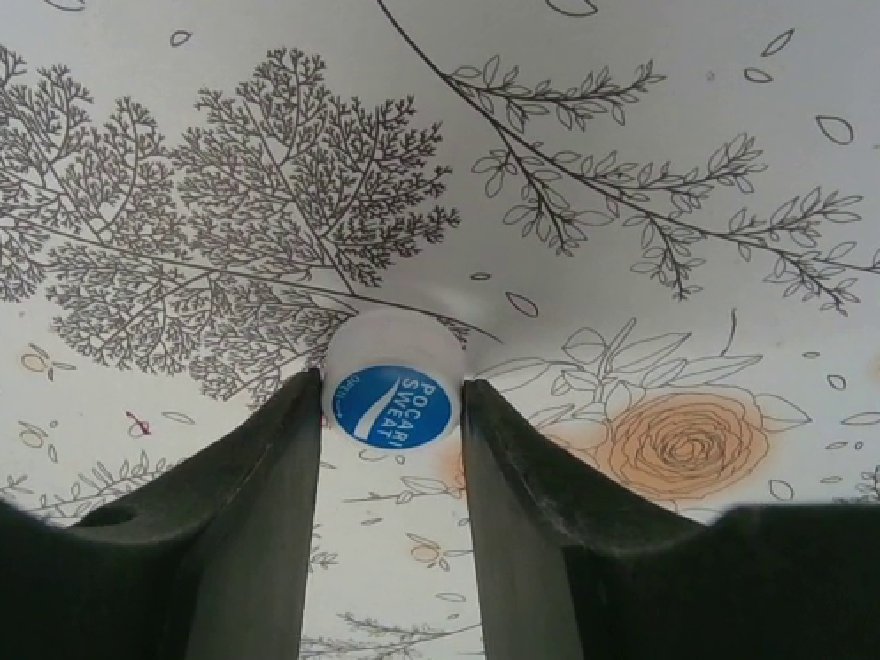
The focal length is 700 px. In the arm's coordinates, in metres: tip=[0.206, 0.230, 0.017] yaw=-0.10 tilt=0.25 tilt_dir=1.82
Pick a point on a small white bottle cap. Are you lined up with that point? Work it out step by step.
Small white bottle cap: pixel (390, 391)
Going straight down, the gripper lands at: (390, 389)
Gap right in the image ≈ 0.001 m
Gap up in the image ≈ 0.007 m
Image right, in the arm's axes = (cos(yaw), sin(yaw)) = (cos(-0.10), sin(-0.10)) = (0.995, -0.100)
Image up, in the arm's axes = (-sin(yaw), cos(yaw)) = (0.100, 0.995)
Move = gap right · image right + gap up · image up = 0.001 · (0.995, -0.100) + 0.007 · (0.100, 0.995) = (0.002, 0.007) m
New position = tip + move = (0.206, 0.230) + (0.002, 0.007) = (0.208, 0.237) m
Length of the move = √(0.002² + 0.007²) = 0.007 m
Lined up (within 0.02 m)? 0.007 < 0.02, so yes
